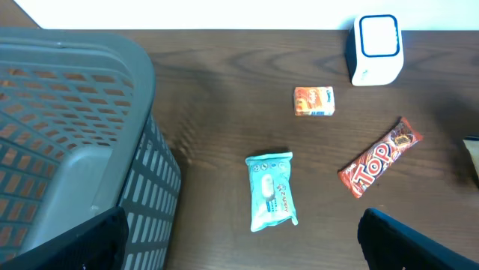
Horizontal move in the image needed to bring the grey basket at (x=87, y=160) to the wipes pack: right.
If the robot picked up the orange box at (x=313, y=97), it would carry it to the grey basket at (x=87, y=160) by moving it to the left in the frame.
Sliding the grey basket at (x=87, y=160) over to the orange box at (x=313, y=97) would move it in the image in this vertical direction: up.
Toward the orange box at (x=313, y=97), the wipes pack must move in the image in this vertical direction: up.
